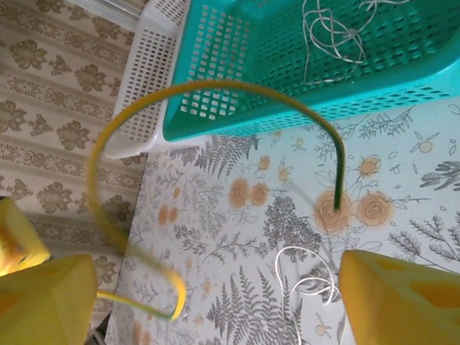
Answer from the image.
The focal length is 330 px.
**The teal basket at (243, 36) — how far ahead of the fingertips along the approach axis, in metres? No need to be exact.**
~0.44 metres

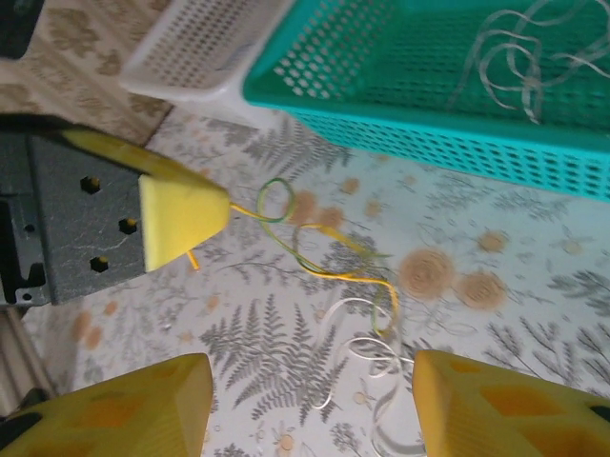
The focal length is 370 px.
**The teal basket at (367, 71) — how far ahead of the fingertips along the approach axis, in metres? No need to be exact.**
~0.37 metres

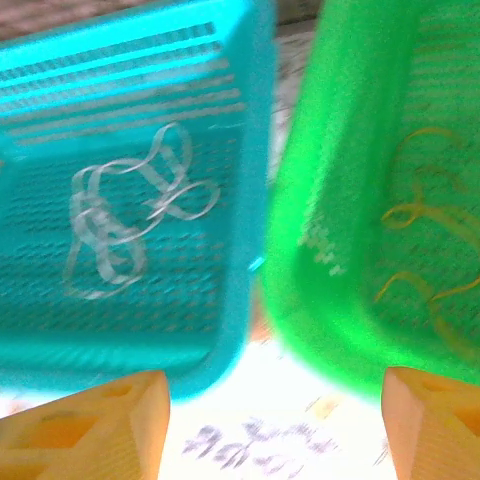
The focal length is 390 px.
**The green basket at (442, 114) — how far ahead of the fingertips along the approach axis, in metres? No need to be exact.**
~0.23 metres

